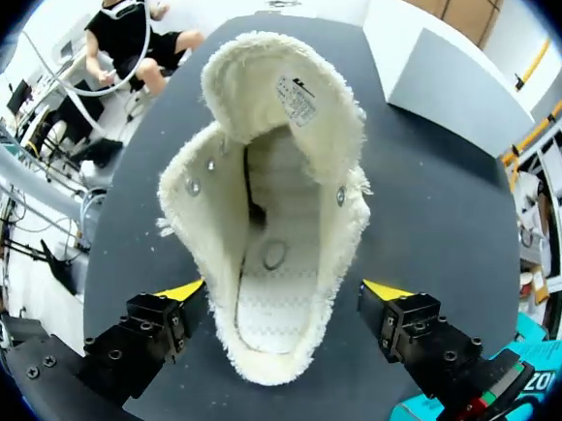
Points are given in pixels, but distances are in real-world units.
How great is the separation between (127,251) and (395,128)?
35.9 cm

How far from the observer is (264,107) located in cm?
11.1

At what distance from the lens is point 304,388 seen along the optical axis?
130 mm

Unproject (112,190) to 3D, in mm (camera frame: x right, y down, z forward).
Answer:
(-214, -27, 196)

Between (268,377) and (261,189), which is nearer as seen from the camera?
(268,377)

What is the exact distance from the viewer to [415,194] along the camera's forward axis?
0.20 metres

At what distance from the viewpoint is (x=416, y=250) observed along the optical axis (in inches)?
6.89

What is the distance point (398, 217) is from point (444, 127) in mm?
218

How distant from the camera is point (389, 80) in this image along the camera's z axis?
236mm

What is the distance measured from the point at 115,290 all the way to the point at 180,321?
16.1 cm

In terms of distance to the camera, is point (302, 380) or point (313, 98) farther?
point (302, 380)

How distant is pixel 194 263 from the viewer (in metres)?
0.17

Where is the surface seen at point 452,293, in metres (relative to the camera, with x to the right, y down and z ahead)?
(0.194, 0.094, 0.156)

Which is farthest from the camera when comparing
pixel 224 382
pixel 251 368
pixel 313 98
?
pixel 224 382

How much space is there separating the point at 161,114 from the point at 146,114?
0.03 metres

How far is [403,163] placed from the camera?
0.21 m

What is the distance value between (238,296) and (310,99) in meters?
0.15

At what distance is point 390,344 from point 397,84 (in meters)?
0.30

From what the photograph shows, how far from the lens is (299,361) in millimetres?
106

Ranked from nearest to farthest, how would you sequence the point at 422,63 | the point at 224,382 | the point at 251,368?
the point at 251,368 → the point at 224,382 → the point at 422,63

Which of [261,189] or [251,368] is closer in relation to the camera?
[251,368]

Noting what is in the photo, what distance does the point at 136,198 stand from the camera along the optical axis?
7.54 inches

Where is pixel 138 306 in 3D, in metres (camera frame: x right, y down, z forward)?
(-0.059, 0.039, 0.063)
